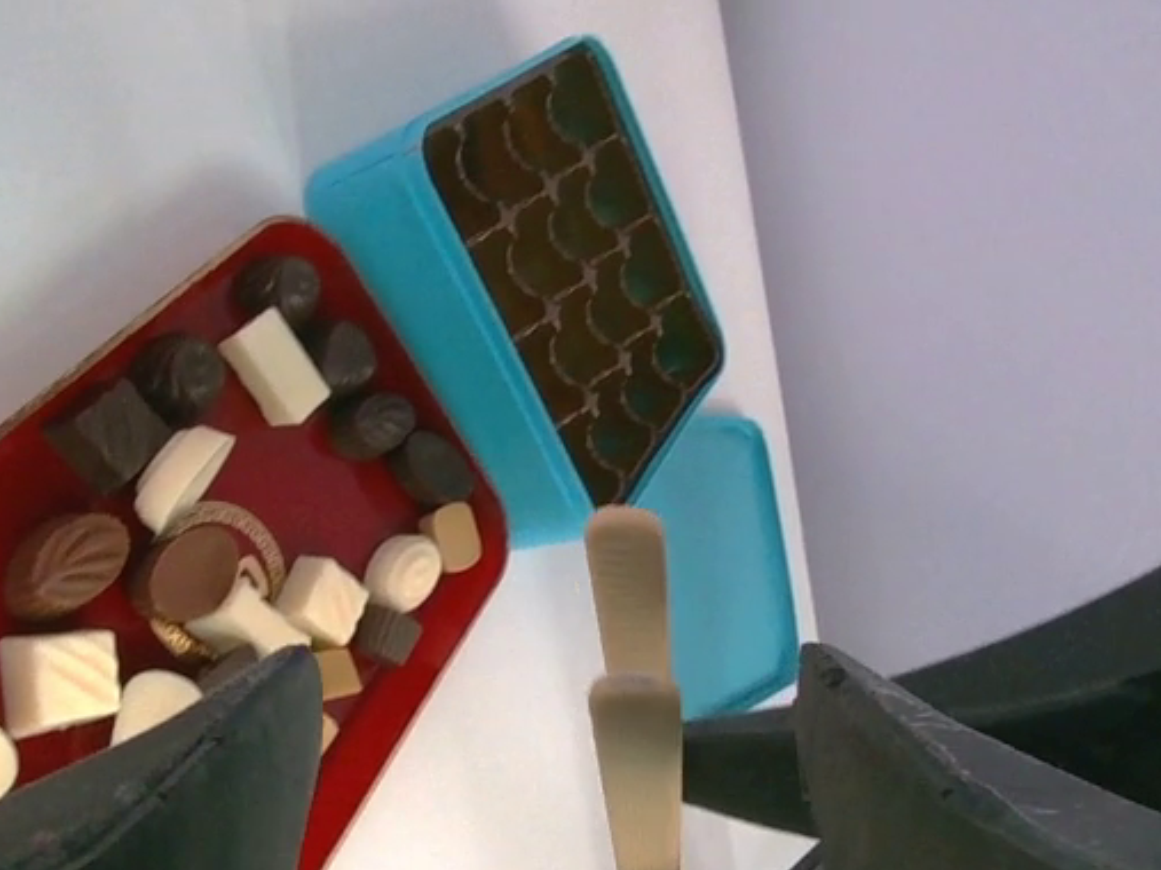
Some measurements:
In this photo, of the teal lid seen at (713,488) and the teal box seen at (498,214), the more distant one is the teal lid.
Measured along its longest side, the chocolate seen at (65,566) is about 4 cm.
From the lens, the chocolate seen at (65,566) is about 27 cm away.
